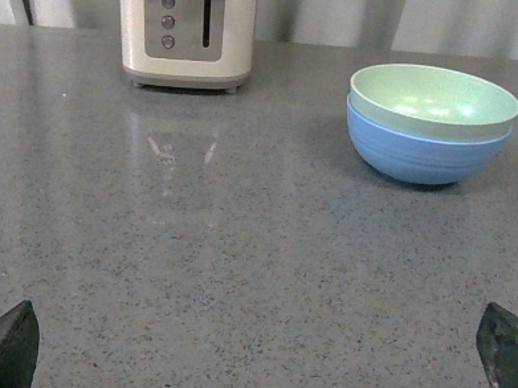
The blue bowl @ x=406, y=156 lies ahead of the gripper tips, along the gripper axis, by 30.2 centimeters.
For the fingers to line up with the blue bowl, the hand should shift 15.0 centimeters right.
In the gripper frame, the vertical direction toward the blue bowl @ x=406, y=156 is down.
